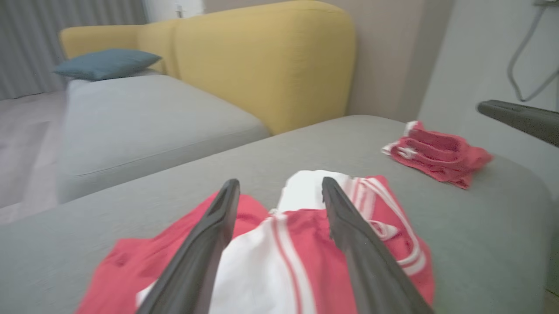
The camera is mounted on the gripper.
Depth estimate for point (86,69), please. Use centimeters. Digits only.
118.5

For point (127,46) and point (297,12), which is farther from the camera?
point (127,46)

Of point (448,238) and point (297,114), which one is farther from the camera?
point (297,114)

Quick one: depth of point (354,141)? Use centimeters. Digits only.
46.6

what depth is point (450,226) at
Use centimeters. Digits only.
27.2

how far is it point (448,238) to point (127,46)
Use centimeters. Digits only.
286.8

